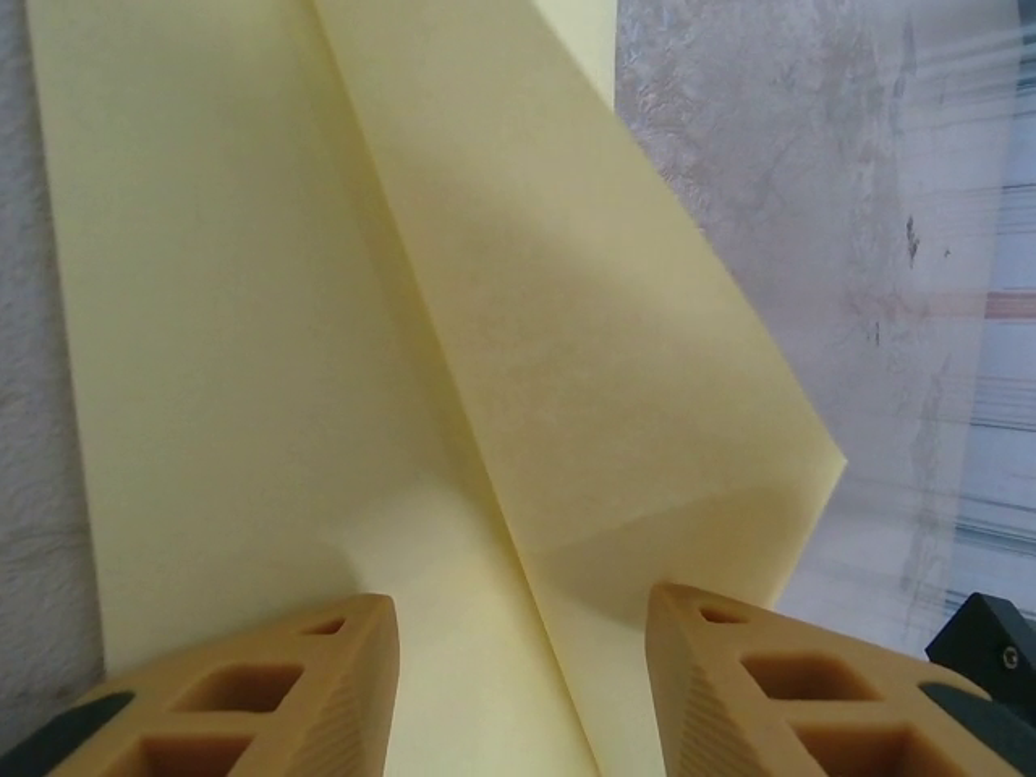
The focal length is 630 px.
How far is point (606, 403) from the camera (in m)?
0.103
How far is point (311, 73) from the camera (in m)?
0.081
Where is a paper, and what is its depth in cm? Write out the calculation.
Position in the image: (332, 373)
Edges: (75, 387), (797, 387)
Size in pixels = 797 - 75 = 722 px
True size ≈ 9.8 cm
Distance = focal length · true size / size in pixels = 630 · 9.8 / 722 = 8.6 cm
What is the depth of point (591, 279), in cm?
10.1
